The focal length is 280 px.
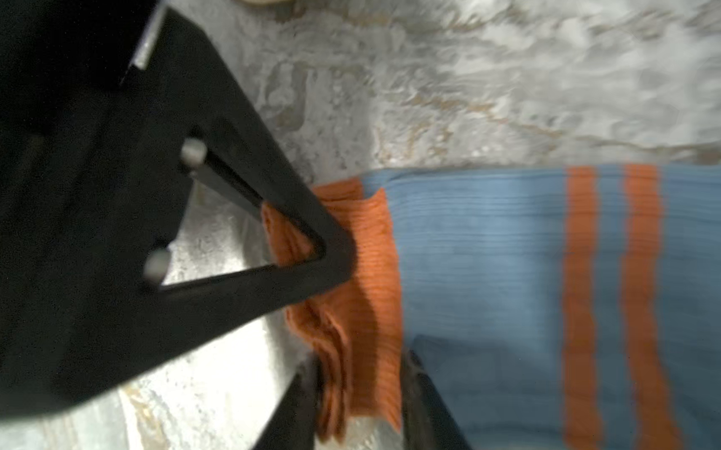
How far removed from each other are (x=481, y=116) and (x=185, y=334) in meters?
0.109

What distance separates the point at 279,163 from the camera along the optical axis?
0.079m

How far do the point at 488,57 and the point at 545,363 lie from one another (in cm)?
10.4

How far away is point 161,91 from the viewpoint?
0.050 m

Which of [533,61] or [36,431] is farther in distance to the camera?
[36,431]

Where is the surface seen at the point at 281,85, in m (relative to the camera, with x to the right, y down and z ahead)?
(-0.032, -0.053, 0.111)

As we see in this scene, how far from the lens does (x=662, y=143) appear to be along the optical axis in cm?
9.8

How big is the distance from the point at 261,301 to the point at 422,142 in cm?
7.6

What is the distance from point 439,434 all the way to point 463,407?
4.6 cm

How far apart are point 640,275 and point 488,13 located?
0.100m

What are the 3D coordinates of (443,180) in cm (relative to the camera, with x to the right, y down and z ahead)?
(3.0, -1.5, 10.2)

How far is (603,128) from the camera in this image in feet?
0.328

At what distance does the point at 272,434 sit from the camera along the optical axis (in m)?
0.064

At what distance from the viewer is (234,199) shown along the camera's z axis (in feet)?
0.301

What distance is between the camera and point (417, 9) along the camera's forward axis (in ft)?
0.339

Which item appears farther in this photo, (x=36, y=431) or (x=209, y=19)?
(x=36, y=431)

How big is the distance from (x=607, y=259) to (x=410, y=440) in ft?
0.275

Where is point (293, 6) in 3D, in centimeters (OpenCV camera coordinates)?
(-2.7, -8.1, 10.8)

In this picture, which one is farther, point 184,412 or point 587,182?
point 184,412

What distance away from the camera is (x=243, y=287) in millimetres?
68

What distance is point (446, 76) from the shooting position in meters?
0.104
